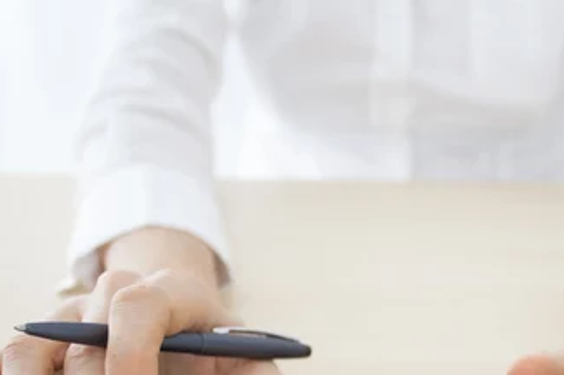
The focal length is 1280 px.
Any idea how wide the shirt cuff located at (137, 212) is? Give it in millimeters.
84
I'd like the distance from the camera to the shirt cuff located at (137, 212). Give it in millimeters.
707
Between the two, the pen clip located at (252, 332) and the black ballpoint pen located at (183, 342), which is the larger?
black ballpoint pen
